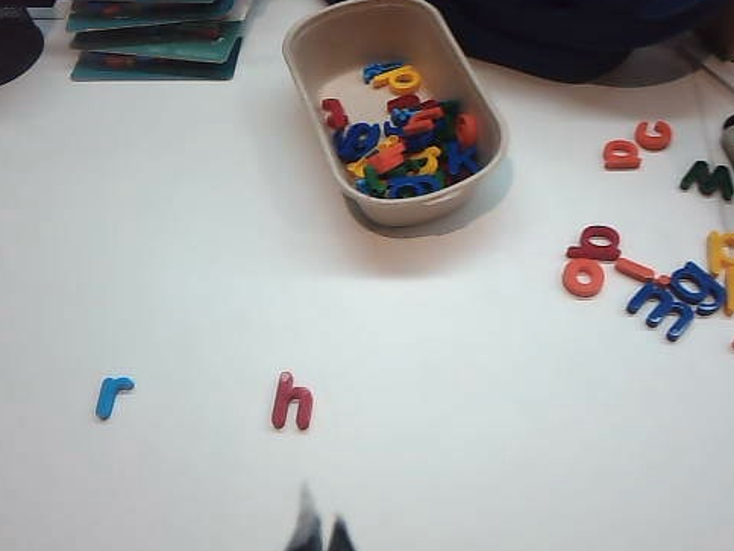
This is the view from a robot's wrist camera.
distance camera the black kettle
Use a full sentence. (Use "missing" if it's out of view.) missing
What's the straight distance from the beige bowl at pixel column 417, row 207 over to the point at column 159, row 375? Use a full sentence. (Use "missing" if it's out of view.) The distance from the beige bowl at pixel column 417, row 207 to the point at column 159, row 375 is 18.0 centimeters.
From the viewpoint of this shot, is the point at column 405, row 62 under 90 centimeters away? Yes.
